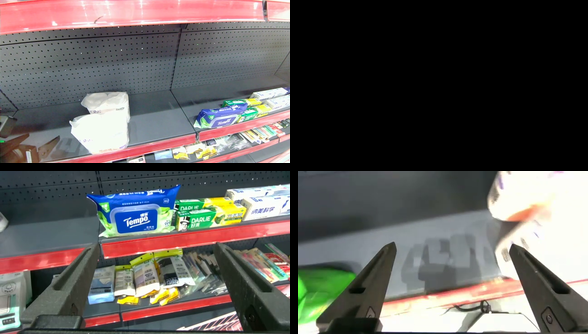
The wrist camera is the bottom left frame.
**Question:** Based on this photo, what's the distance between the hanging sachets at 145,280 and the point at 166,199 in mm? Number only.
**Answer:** 469

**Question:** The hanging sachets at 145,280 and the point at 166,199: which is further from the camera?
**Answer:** hanging sachets at 145,280

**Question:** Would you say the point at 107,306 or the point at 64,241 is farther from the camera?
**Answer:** point at 107,306

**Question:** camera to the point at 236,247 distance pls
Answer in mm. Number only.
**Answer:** 825

